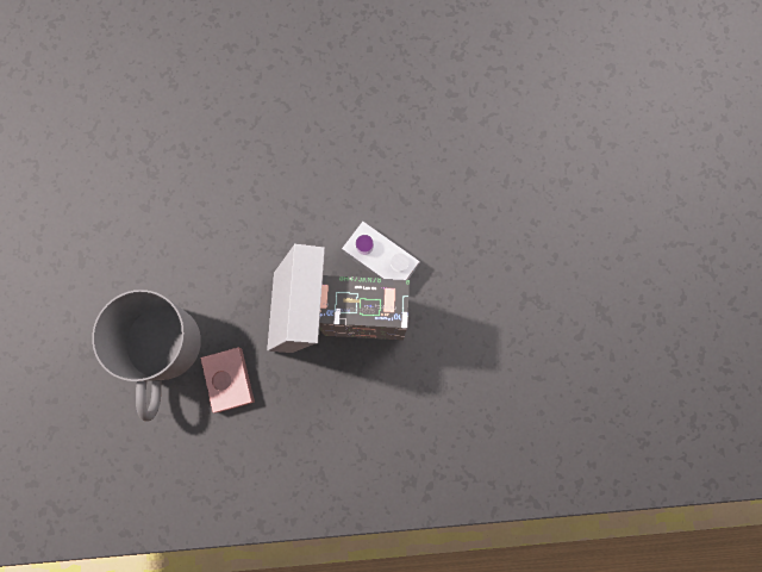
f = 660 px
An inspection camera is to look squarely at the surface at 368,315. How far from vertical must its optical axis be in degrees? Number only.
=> 0
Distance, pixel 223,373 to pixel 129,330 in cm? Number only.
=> 11.7
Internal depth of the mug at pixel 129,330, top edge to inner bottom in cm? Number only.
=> 7.5
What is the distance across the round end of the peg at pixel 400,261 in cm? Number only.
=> 1.9
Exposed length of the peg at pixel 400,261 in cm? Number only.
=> 0.9
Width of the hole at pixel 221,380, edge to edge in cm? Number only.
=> 2.1
